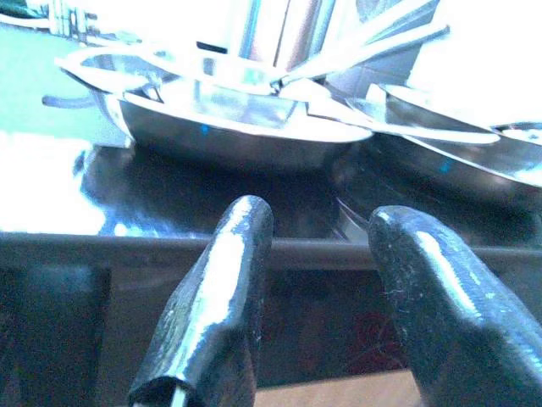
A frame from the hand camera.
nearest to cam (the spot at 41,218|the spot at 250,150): the spot at 41,218
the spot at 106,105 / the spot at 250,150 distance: 7.7cm
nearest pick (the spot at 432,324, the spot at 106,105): the spot at 432,324
